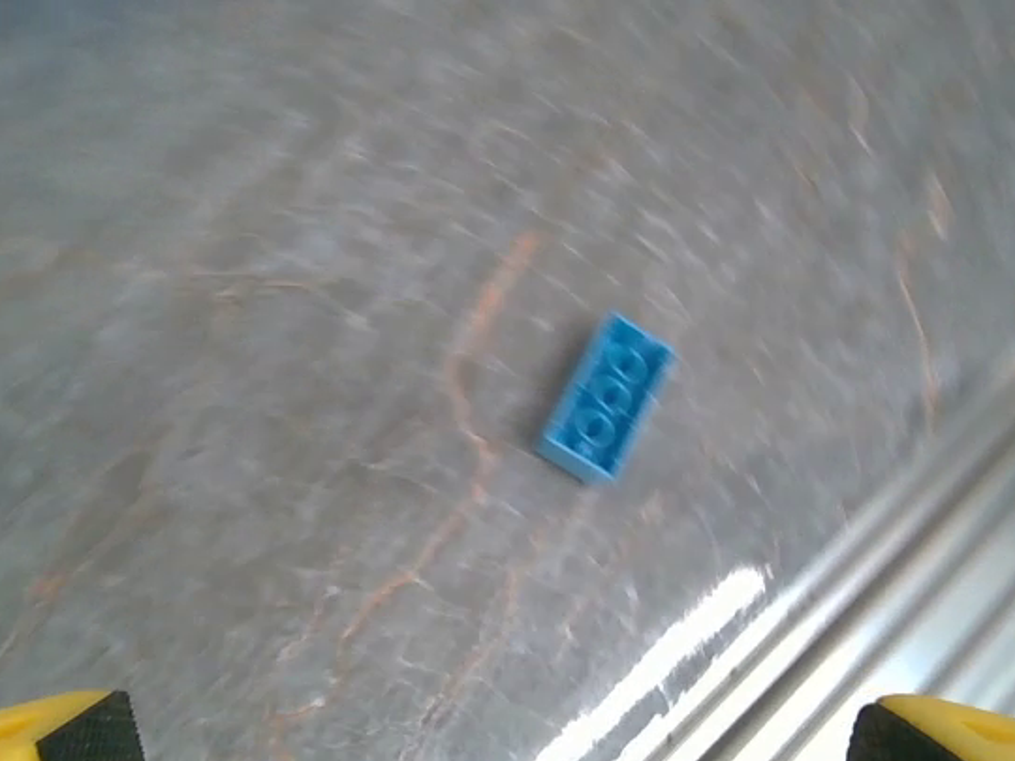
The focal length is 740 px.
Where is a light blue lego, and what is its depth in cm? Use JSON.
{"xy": [613, 386], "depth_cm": 29.9}
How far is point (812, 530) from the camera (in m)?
0.33
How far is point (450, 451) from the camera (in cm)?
29.9
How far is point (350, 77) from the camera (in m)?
0.33
